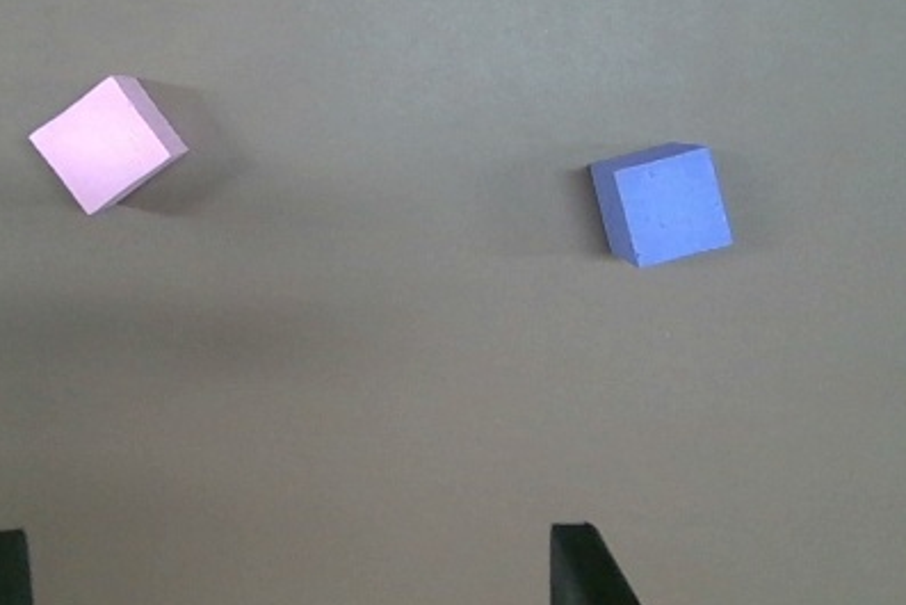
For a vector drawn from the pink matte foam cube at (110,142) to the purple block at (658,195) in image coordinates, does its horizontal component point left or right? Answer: right
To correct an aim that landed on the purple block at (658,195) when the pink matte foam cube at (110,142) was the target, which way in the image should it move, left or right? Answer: left
